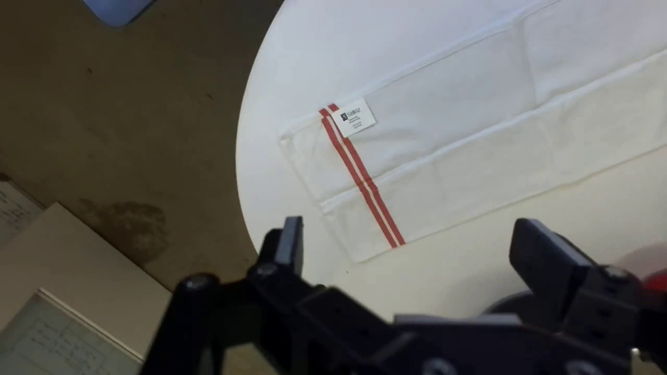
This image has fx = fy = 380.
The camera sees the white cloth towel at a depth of 0.535 metres.
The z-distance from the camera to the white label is 0.542 metres.
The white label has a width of 0.051 metres.
